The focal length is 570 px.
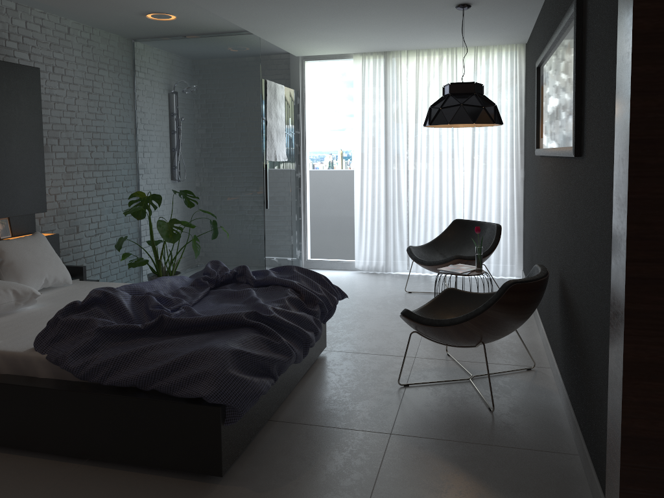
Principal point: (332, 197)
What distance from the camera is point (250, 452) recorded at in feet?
8.61

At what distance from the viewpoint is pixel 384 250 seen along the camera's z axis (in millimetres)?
6527

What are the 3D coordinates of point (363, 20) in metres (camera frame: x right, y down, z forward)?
(0.26, -1.49, 4.81)

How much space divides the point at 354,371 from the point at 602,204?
6.50 ft

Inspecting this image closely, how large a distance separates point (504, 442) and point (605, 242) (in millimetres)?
1156

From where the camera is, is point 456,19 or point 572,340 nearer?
point 572,340

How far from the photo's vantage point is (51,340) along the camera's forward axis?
8.93ft

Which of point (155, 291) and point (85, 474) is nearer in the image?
point (85, 474)

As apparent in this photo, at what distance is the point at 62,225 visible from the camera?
16.1 ft

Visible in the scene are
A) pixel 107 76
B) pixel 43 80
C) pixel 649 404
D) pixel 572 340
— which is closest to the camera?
pixel 649 404

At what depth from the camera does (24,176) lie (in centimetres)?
424

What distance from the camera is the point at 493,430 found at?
281 cm

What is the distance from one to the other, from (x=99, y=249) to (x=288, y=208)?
2007 millimetres

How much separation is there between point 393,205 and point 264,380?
4090mm

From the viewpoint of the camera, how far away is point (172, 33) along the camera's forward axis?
18.3ft

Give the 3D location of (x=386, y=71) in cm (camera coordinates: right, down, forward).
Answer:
(60, -140, 633)

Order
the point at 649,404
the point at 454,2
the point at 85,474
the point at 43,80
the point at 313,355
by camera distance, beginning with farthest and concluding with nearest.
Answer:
1. the point at 43,80
2. the point at 454,2
3. the point at 313,355
4. the point at 85,474
5. the point at 649,404

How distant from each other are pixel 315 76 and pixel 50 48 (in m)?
2.90

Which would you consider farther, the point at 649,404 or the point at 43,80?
the point at 43,80

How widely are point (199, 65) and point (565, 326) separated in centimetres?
419

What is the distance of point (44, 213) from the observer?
4701 mm

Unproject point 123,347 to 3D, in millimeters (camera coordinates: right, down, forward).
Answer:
(-970, 698, 2666)

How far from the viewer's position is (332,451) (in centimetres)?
263
